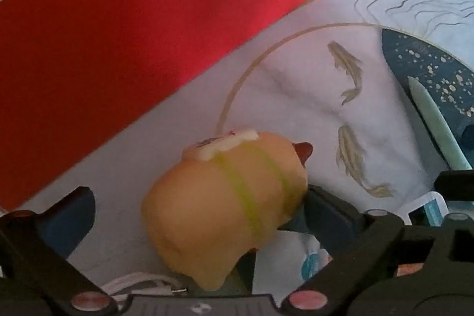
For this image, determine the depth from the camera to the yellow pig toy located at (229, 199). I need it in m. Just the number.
0.128
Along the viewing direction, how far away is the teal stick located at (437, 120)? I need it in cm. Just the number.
20.0
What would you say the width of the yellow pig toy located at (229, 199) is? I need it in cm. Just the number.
4.9
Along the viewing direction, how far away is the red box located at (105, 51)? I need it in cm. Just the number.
14.3
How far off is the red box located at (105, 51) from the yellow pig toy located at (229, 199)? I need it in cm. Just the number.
7.4
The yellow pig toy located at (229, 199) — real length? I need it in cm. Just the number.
6.9
